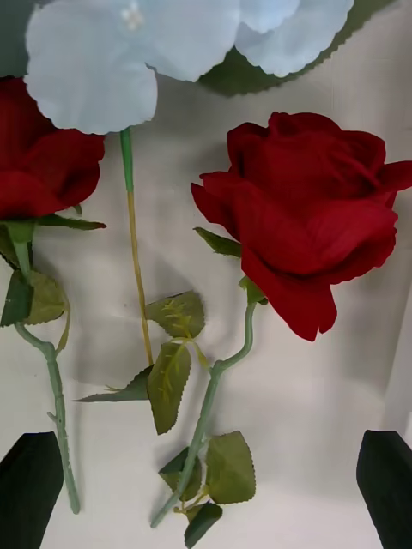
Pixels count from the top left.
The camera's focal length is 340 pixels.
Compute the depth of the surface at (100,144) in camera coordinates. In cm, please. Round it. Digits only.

16

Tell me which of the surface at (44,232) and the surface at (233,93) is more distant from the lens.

surface at (44,232)

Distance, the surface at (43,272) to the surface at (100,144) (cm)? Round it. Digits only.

9

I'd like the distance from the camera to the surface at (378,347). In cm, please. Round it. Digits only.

21

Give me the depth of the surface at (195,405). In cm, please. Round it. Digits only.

23

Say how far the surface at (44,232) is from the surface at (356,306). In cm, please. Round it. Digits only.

19

